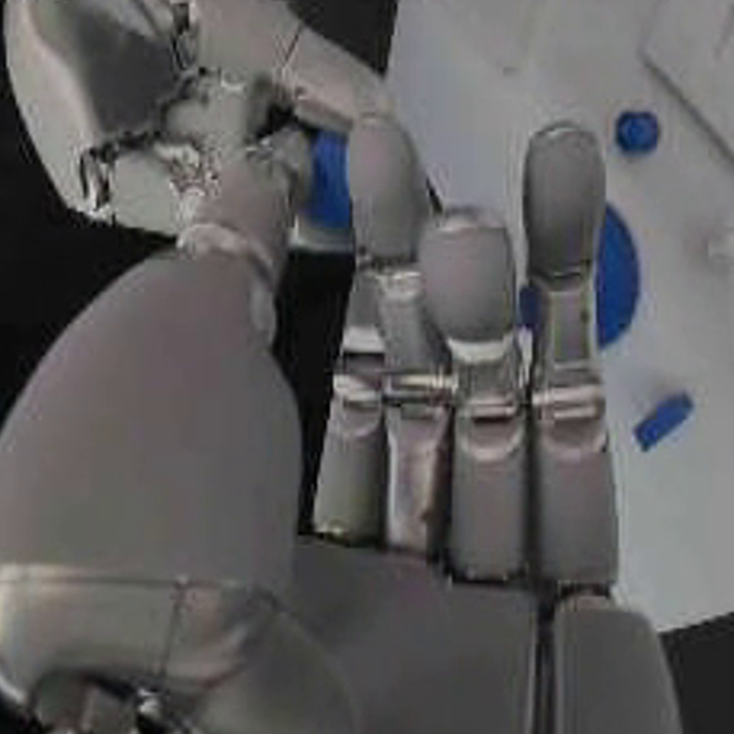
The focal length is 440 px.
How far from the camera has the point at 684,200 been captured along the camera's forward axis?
146 millimetres

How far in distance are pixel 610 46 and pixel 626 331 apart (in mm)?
104

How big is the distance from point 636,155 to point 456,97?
0.473ft

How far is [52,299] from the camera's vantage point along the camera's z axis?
63.8 cm

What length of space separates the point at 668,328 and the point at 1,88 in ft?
4.590

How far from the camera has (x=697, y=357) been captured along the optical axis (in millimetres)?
156

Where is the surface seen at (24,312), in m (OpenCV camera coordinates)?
(-0.599, -0.061, 0.617)

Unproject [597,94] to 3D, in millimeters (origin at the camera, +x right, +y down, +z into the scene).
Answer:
(108, -95, 170)

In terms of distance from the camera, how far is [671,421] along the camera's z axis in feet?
0.527

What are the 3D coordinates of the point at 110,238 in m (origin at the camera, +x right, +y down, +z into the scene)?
(-0.476, -0.184, 0.709)

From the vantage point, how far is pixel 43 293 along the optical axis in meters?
0.639

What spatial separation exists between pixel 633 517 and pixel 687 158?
142 mm

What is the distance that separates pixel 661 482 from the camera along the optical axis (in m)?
0.185

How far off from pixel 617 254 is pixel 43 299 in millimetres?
821

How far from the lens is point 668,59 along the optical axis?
0.128 metres

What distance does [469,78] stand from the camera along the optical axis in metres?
0.252

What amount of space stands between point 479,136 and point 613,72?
111mm

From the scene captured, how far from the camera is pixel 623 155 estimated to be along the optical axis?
0.168 meters
